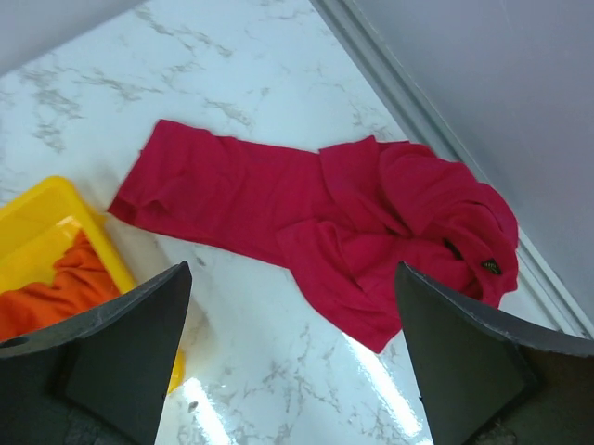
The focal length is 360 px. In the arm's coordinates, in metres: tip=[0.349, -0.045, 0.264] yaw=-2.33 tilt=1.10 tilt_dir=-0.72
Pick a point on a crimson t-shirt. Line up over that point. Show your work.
Crimson t-shirt: pixel (315, 213)
Where the gripper would land: (308, 295)
Error right in the picture ≈ 0.009 m
Error up in the picture ≈ 0.088 m
Picture right, in the arm's axes = (cos(yaw), sin(yaw)) = (cos(-2.33), sin(-2.33)) = (-0.688, -0.725)
Picture up, in the arm's axes = (-sin(yaw), cos(yaw)) = (0.725, -0.688)
Move = error right * picture right + error up * picture up = 0.009 * (-0.688, -0.725) + 0.088 * (0.725, -0.688) = (0.058, -0.067) m
New position = tip + move = (0.349, -0.045) + (0.058, -0.067) = (0.407, -0.112) m
Distance to move = sqrt(0.058^2 + (-0.067)^2) = 0.089 m
Lined up to begin with (within 0.02 m)? 0.089 >= 0.02, so no
